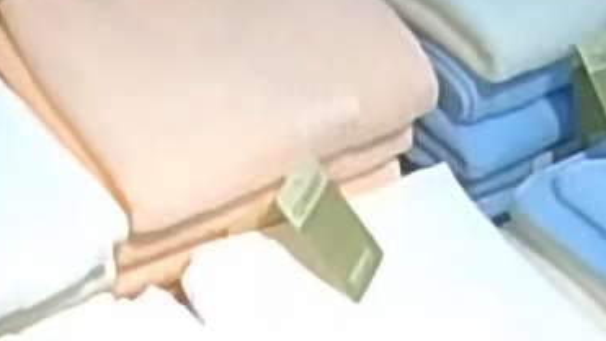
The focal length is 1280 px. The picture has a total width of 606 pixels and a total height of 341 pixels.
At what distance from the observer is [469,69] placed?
28.26 inches

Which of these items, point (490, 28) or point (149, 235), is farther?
point (490, 28)

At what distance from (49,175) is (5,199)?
0.98 inches

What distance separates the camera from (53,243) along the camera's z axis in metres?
0.61

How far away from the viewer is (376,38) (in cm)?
69.7

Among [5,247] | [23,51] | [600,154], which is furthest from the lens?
[600,154]

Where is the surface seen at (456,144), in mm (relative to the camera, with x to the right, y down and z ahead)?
(89, -15, 756)

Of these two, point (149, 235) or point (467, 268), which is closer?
point (149, 235)

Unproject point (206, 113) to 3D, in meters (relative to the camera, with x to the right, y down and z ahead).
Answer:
(-0.049, -0.029, 0.656)

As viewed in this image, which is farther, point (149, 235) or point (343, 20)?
point (343, 20)

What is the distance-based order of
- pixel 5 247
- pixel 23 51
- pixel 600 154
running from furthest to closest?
pixel 600 154
pixel 23 51
pixel 5 247

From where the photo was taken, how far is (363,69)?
0.68 meters

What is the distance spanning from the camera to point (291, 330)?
69.2 cm

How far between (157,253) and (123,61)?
107 millimetres

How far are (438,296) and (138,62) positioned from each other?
0.686 feet

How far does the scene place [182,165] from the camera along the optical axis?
630 mm

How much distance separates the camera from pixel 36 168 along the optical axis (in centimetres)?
62.2

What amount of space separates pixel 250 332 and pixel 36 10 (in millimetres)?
207

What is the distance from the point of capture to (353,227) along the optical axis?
0.67 m

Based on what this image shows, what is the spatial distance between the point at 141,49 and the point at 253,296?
146mm

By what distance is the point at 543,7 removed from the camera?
2.375ft

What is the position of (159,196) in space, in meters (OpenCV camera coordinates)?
(-0.070, 0.013, 0.619)

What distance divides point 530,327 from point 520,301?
0.01 metres
